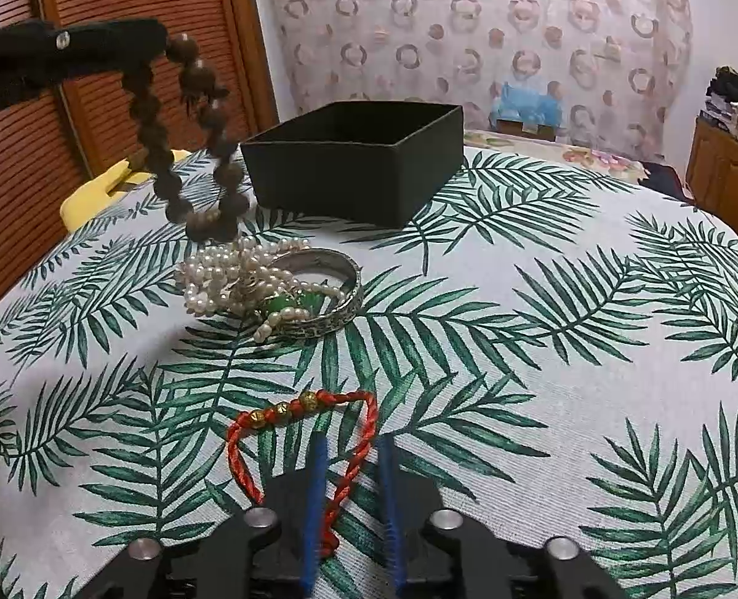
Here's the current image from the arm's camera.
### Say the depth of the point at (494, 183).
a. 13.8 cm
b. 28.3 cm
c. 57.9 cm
b.

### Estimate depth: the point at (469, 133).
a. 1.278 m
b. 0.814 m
a.

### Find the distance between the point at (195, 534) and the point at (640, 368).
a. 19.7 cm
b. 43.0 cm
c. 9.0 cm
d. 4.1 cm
a.

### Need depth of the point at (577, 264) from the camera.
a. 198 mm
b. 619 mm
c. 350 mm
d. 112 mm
a.

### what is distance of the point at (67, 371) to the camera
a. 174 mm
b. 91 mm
a.

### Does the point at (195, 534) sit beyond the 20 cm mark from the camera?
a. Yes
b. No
b.

